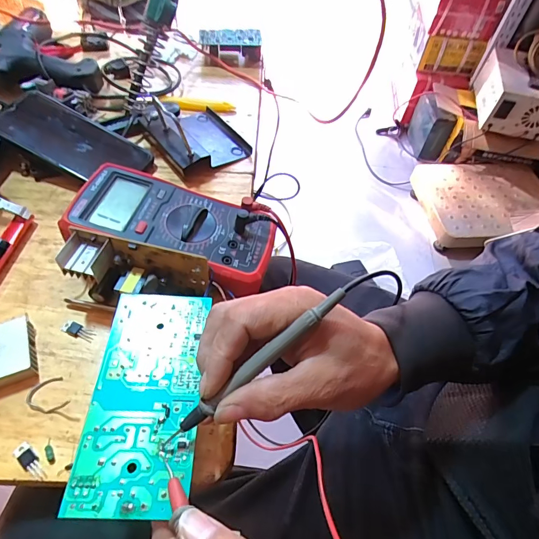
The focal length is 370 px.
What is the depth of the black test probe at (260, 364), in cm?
22.6
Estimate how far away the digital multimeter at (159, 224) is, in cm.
35.1
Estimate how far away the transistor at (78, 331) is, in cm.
31.7
